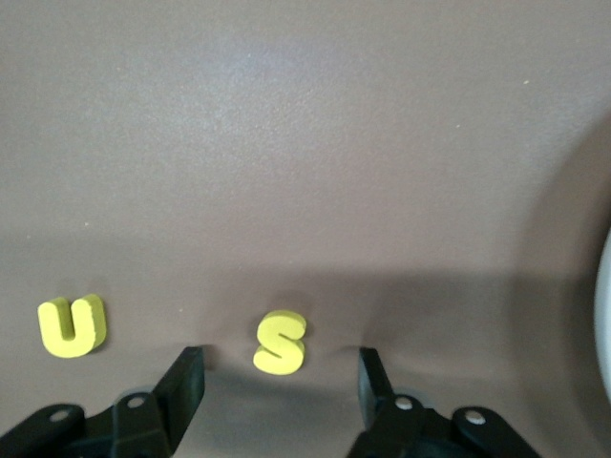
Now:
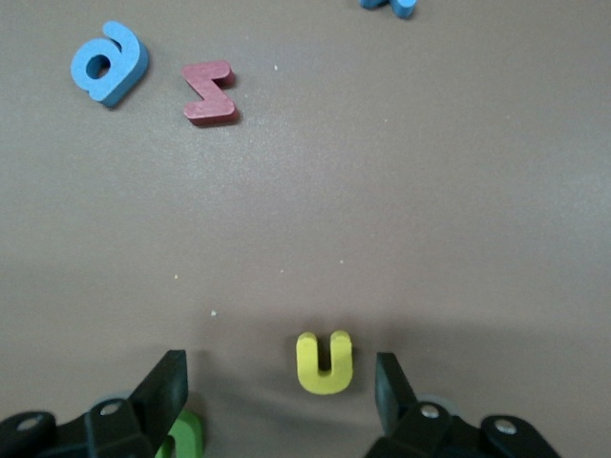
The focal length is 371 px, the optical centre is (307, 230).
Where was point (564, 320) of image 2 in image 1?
[317, 273]
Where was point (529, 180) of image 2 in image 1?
[275, 125]
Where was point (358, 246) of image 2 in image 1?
[102, 208]
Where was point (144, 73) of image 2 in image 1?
out of view
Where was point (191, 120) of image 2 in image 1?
out of view
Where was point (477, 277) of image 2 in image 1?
[225, 233]
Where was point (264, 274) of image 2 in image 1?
[13, 241]
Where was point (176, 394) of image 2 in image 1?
on the gripper
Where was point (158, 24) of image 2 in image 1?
out of view
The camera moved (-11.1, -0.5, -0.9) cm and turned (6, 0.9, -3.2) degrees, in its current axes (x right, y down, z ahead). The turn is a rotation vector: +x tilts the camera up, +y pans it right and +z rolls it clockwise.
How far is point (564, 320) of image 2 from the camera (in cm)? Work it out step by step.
In image 1: (317, 273)
Lens distortion: small
With the camera's turn undone = (317, 273) rotated by (-6, -0.9, 3.2) degrees = (308, 313)
Shift in x = 308 − 564 = -256 px
Pixels from centre = 308 − 307 = 1 px
Depth = (focal length × move right − pixels from centre × move ahead) ÷ shift = (371 × (-11.1) − 1 × (-0.9)) ÷ (-256) = (-4118.1 − (-0.9)) ÷ (-256) = -4117.2 ÷ (-256) = 16.1 cm
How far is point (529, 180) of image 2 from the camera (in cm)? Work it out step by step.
In image 1: (275, 125)
Lens distortion: small
With the camera's turn undone = (275, 125) rotated by (-6, -0.9, 3.2) degrees = (275, 164)
Shift in x = 275 − 529 = -254 px
Pixels from centre = 275 − 307 = -32 px
Depth = (focal length × move right − pixels from centre × move ahead) ÷ shift = (371 × (-11.1) − (-32) × (-0.9)) ÷ (-254) = (-4118.1 − 28.8) ÷ (-254) = -4146.9 ÷ (-254) = 16.3 cm
